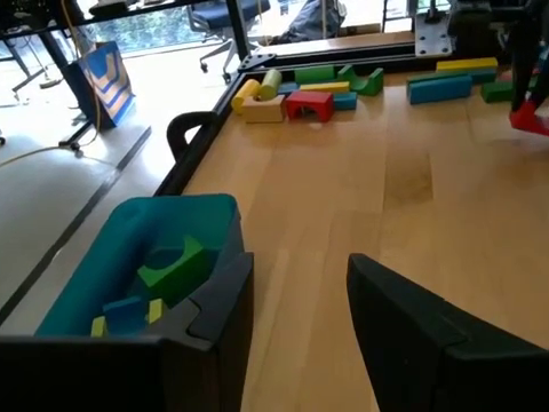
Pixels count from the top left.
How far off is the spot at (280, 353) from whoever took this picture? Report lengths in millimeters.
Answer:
Approximately 283 millimeters
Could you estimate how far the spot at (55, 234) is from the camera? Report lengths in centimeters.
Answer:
Approximately 190.0 centimeters
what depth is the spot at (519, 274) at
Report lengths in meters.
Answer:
Approximately 0.297 meters
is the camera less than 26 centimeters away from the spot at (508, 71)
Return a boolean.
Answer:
False
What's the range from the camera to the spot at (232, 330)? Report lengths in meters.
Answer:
Approximately 0.071 meters
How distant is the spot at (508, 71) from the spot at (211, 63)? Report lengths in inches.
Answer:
Approximately 125.2 inches
